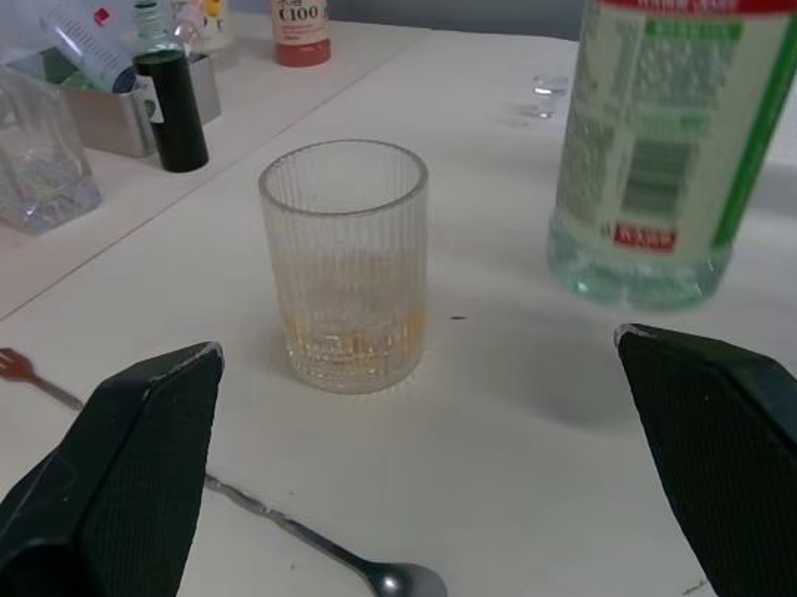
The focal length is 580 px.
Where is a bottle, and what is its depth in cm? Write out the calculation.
Location: (305, 5)
Endpoints: (273, 7), (326, 2)
Size in the image = √((326 - 273)² + (7 - 2)²) = 53 px
Actual size ≈ 5.7 cm
Depth = focal length · actual size / size in the image = 580 · 5.7 / 53 = 62.4 cm
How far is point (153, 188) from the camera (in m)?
0.431
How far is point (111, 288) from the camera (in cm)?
33.8
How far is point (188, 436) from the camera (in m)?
0.084
